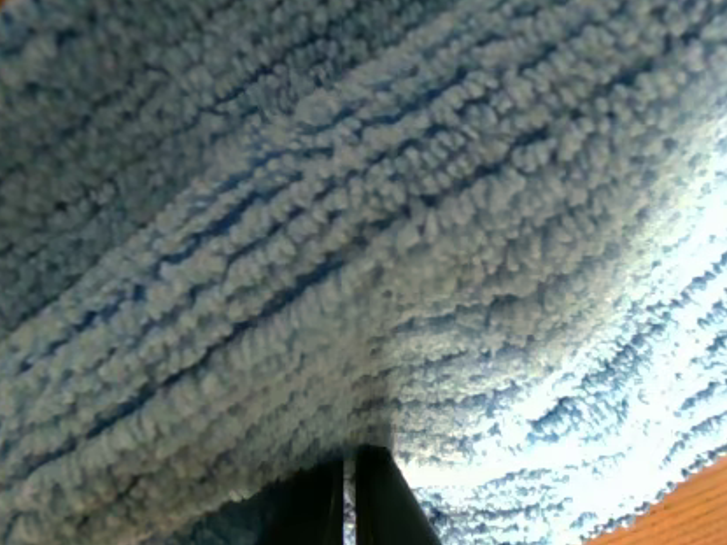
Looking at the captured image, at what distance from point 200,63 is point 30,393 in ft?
0.152

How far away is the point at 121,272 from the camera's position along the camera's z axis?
2.79 inches

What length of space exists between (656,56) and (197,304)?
0.064 metres

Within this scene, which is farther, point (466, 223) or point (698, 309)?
point (698, 309)

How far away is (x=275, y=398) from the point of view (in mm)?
74

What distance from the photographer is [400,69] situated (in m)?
0.071

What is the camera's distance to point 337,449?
0.086m

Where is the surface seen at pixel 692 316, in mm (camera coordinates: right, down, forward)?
(60, 8, 105)

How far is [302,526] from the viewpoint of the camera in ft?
0.213

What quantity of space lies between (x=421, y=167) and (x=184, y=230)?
0.100ft

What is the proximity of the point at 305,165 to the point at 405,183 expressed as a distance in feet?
0.041

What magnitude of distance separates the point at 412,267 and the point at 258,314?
0.065 ft

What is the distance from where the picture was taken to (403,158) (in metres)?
0.070

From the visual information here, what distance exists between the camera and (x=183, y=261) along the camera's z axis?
0.229 feet

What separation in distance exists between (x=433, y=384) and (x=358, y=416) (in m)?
0.012

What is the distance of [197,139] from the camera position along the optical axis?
0.073 meters

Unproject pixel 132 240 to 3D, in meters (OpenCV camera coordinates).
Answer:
(-0.030, -0.004, 0.072)

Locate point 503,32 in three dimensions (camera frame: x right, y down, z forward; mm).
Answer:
(17, -29, 70)

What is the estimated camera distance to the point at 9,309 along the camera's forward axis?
0.073 meters

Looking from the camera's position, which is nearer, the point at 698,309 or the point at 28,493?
the point at 28,493
